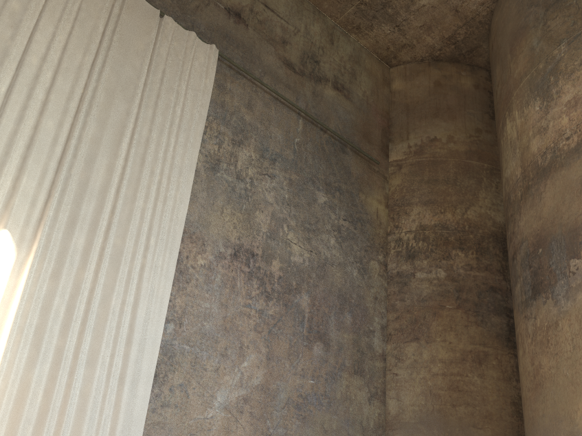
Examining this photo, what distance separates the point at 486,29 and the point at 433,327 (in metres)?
6.20

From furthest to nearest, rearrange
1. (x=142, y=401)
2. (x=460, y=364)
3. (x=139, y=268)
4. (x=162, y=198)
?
1. (x=460, y=364)
2. (x=162, y=198)
3. (x=139, y=268)
4. (x=142, y=401)

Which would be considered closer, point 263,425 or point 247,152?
point 263,425

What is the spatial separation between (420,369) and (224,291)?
11.3 feet

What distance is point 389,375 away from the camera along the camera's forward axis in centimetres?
927

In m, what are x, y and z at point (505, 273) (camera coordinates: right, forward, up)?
(3.64, 10.24, -0.95)

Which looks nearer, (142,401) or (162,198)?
(142,401)

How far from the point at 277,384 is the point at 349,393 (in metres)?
1.34

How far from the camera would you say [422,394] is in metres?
8.92

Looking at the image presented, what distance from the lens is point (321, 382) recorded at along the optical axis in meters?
8.35

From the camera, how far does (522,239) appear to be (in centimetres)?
881

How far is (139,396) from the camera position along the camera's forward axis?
6.36m

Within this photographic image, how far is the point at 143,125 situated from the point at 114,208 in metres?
1.38

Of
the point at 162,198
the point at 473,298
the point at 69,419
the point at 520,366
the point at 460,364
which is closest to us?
the point at 69,419

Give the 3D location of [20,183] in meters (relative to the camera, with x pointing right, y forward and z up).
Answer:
(-2.86, 6.48, 0.36)

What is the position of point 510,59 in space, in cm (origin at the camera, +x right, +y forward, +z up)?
(367, 1060, 262)

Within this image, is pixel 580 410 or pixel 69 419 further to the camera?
pixel 580 410

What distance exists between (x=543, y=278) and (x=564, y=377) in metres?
1.45

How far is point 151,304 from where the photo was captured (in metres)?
6.94

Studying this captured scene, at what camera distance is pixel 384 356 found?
31.0 ft

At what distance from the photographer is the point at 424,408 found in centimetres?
878

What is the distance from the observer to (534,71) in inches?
381

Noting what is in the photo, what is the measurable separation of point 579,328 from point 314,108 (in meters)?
5.82
